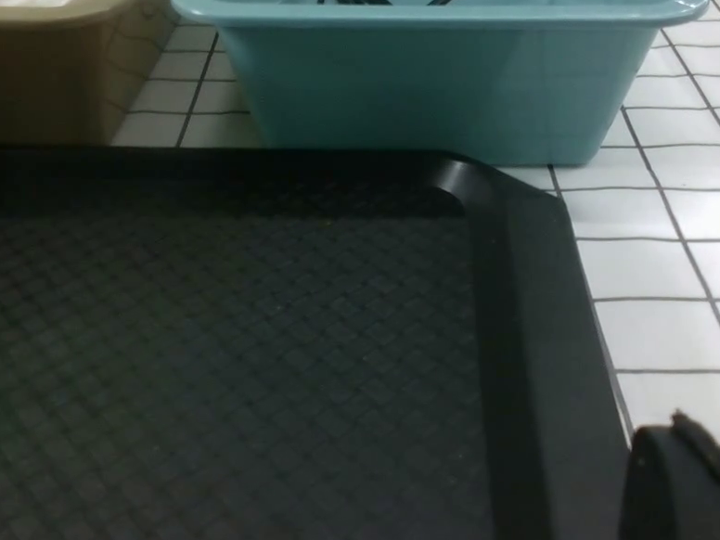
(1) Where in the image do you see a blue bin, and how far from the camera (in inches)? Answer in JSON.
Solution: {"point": [433, 75], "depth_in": 14.9}
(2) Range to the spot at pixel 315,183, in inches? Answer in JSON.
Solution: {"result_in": 16.3}
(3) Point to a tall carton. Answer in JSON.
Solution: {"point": null}
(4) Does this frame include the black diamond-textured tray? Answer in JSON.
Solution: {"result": true}
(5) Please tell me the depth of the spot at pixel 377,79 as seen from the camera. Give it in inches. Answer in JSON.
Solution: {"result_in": 15.1}
